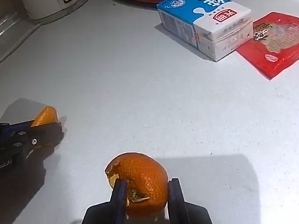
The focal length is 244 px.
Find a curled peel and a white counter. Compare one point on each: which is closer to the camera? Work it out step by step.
Curled peel: pixel (142, 183), depth: about 12.3 cm
White counter: pixel (107, 72), depth: about 28.5 cm
Compare the depths: 12.3 < 28.5
Closer to the camera: curled peel
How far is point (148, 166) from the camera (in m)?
0.129
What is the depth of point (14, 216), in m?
0.195
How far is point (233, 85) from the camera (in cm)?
22.4
